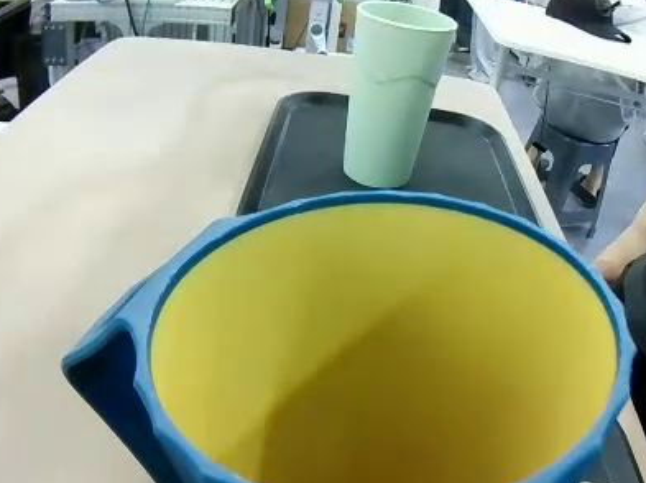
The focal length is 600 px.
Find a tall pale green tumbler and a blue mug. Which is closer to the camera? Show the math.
Tall pale green tumbler: at (405, 40), depth: about 46.0 cm
Blue mug: at (380, 380), depth: about 13.8 cm
Depths: 13.8 < 46.0
Closer to the camera: blue mug
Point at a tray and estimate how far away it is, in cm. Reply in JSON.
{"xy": [467, 163], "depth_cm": 63.7}
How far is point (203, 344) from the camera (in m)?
0.106
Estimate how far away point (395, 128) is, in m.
0.514
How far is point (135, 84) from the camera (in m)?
0.674
